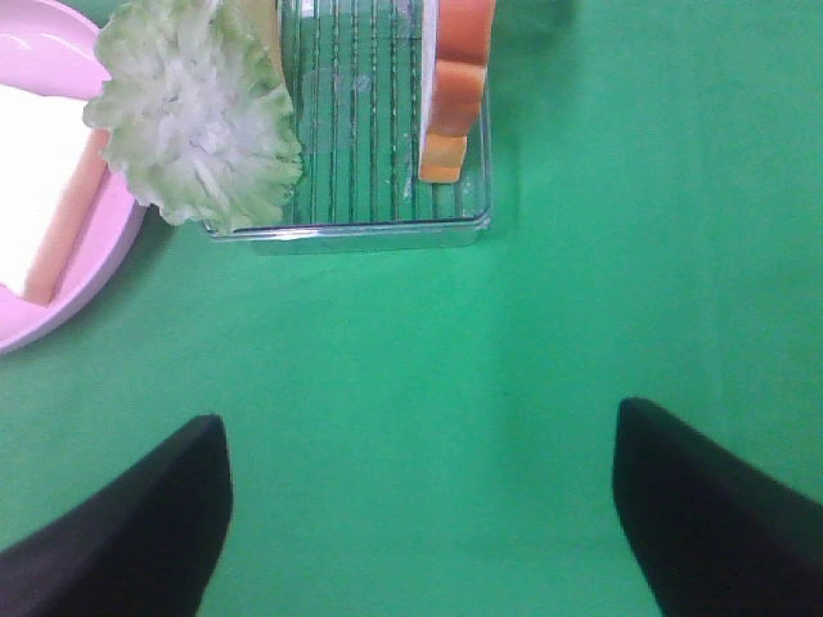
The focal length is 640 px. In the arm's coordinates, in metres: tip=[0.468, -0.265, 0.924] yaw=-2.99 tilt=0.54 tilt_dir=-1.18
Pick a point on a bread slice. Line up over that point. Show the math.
Bread slice: at (53, 166)
Spot straight below the gripper: (457, 414)
Gap right in the picture ≈ -0.210 m
Gap up in the picture ≈ 0.126 m
Picture right, in the arm's axes = (cos(yaw), sin(yaw)) = (cos(-2.99), sin(-2.99)) = (-0.989, -0.151)
Picture up, in the arm's axes = (-sin(yaw), cos(yaw)) = (0.151, -0.989)
Move = gap right × picture right + gap up × picture up = -0.210 × (-0.989, -0.151) + 0.126 × (0.151, -0.989) = (0.227, -0.093) m
New position = tip + move = (0.468, -0.265) + (0.227, -0.093) = (0.695, -0.358) m
Distance to move = √(0.227² + (-0.093)²) = 0.245 m
Lined up already (within 0.02 m)? 0.245 ≥ 0.02, so no
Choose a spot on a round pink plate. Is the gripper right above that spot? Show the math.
Round pink plate: at (46, 39)
Spot straight below the gripper: (457, 414)
Gap right in the picture ≈ -0.236 m
Gap up in the picture ≈ 0.210 m
Picture right, in the arm's axes = (cos(yaw), sin(yaw)) = (cos(-2.99), sin(-2.99)) = (-0.989, -0.151)
Picture up, in the arm's axes = (-sin(yaw), cos(yaw)) = (0.151, -0.989)
Move = gap right × picture right + gap up × picture up = -0.236 × (-0.989, -0.151) + 0.210 × (0.151, -0.989) = (0.265, -0.172) m
New position = tip + move = (0.468, -0.265) + (0.265, -0.172) = (0.733, -0.437) m
Distance to move = √(0.265² + (-0.172)²) = 0.316 m
Lined up (within 0.02 m)? 0.316 ≥ 0.02, so no
